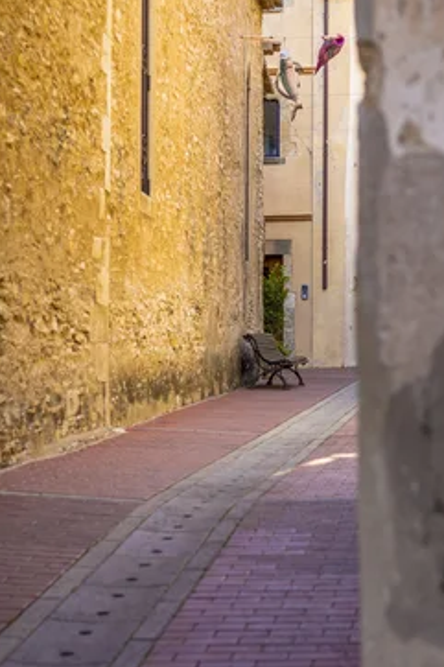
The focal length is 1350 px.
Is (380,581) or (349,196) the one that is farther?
(349,196)

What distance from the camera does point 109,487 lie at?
8.70 meters

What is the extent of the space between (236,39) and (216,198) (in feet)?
11.3

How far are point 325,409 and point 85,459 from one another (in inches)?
239

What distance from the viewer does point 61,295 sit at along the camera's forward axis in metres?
10.9

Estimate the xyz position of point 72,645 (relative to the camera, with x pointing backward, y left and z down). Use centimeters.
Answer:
(-506, 56, 118)

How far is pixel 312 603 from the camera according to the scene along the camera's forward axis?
18.2 ft

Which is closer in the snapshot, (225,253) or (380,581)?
(380,581)

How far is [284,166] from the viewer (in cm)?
3110

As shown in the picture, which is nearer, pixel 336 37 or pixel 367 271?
pixel 367 271

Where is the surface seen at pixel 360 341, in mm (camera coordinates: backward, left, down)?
(-2850, -292, 18)

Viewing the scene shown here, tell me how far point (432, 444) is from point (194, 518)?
495cm

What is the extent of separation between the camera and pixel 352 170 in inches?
1251

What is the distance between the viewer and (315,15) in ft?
102

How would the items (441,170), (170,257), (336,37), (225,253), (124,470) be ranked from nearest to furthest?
1. (441,170)
2. (124,470)
3. (170,257)
4. (225,253)
5. (336,37)

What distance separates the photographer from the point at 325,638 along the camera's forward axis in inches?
198

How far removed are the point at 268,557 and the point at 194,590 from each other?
756 millimetres

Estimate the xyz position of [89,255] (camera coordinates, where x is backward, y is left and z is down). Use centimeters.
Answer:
(-1179, 115, -68)

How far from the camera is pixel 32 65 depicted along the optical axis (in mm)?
10025

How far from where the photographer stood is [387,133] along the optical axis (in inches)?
108

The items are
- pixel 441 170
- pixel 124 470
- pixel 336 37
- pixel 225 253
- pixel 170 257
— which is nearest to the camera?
pixel 441 170

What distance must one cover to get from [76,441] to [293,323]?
20045mm

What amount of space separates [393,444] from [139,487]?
6.10m
